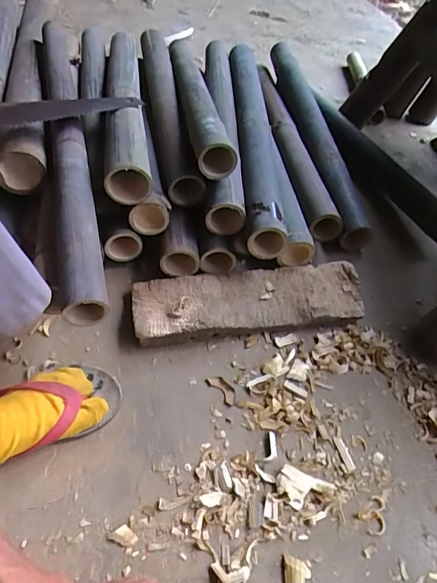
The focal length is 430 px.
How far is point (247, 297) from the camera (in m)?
0.62
